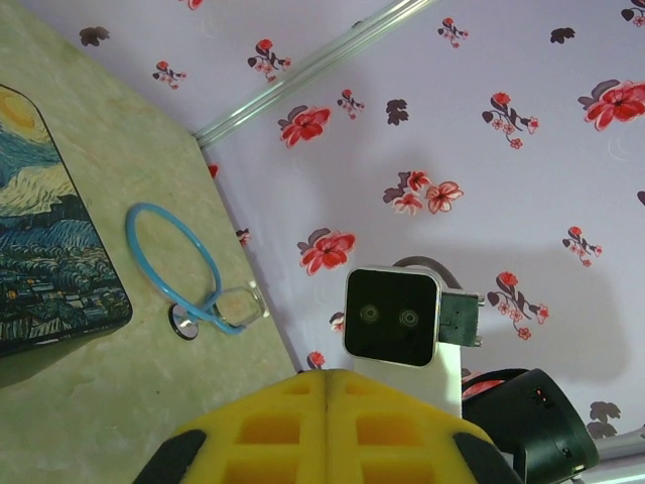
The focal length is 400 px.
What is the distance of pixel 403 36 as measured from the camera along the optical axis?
82.6cm

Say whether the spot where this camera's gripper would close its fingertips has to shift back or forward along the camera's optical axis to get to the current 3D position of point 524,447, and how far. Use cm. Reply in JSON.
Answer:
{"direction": "forward", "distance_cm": 11.1}

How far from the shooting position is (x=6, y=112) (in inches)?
9.73

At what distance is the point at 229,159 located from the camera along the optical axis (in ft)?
2.903

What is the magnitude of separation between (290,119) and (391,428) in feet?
2.784

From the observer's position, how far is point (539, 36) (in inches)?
29.73

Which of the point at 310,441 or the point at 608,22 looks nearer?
the point at 310,441

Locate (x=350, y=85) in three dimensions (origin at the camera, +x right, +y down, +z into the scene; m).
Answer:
(0.059, -0.332, 0.839)

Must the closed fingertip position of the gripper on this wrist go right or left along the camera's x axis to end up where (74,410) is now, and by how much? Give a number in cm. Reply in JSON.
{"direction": "left", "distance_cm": 17.8}

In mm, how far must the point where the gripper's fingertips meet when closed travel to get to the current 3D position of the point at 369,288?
88

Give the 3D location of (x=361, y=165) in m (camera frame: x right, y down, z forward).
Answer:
(0.078, -0.153, 0.802)

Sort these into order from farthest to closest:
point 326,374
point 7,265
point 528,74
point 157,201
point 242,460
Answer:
point 528,74, point 157,201, point 7,265, point 326,374, point 242,460

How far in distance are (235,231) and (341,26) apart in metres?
0.479

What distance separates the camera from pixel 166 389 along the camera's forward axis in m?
0.376

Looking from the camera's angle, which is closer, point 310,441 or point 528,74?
point 310,441

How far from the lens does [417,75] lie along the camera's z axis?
80.4 centimetres

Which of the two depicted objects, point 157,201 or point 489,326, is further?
point 489,326

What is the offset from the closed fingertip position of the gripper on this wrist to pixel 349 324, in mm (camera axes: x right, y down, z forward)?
(11, 8, 88)

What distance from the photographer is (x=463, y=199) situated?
0.740 m

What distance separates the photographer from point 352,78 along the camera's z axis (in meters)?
0.841

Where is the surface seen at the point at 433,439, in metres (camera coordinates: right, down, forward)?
(0.018, 0.031, 0.062)

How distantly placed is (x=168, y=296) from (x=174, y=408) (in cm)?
13.3

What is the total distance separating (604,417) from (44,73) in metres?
0.933

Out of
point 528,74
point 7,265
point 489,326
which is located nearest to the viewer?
point 7,265

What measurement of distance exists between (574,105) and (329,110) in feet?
1.530

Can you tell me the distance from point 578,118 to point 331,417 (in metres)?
0.836

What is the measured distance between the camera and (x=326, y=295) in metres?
0.774
